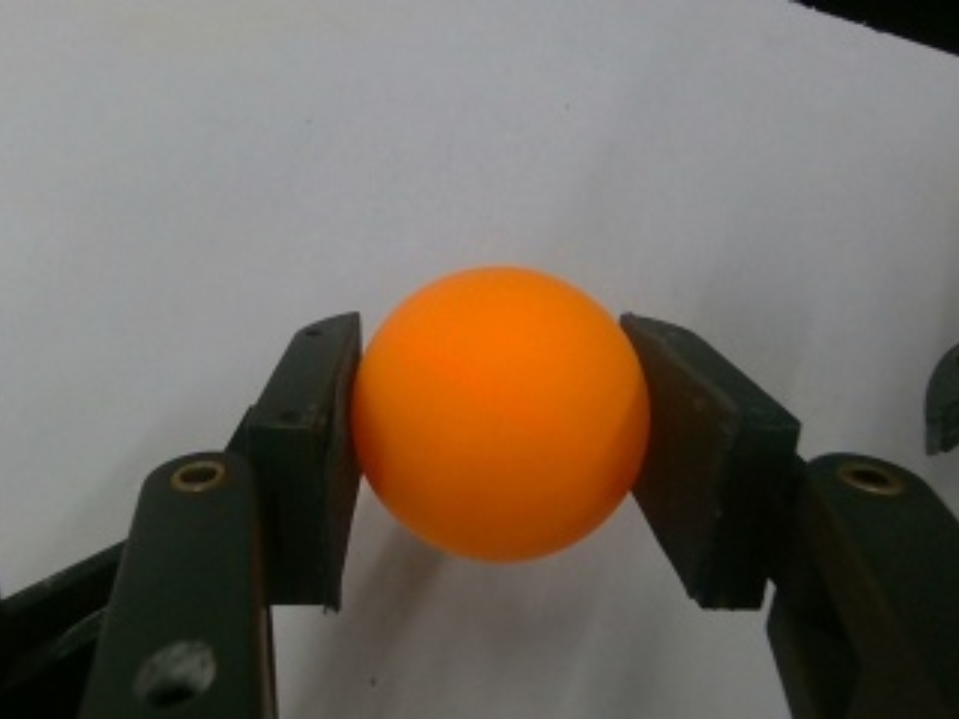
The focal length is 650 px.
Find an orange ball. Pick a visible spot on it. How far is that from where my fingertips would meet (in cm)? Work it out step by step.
Where the fingertips would meet: at (480, 371), depth: about 11.2 cm
Orange ball: at (498, 393), depth: about 6.8 cm
Forward = object depth - fingertip depth = 6.8 - 11.2 = -4.4 cm
Right of the fingertips: about -0.2 cm
Down from the fingertips: about 0.2 cm
Straight-line distance = sqrt(forward^2 + right^2 + down^2) = sqrt((-4.4)^2 + (-0.2)^2 + 0.2^2) = 4.4 cm
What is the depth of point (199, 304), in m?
0.153
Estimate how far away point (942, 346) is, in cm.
16.9
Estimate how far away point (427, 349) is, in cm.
7.1
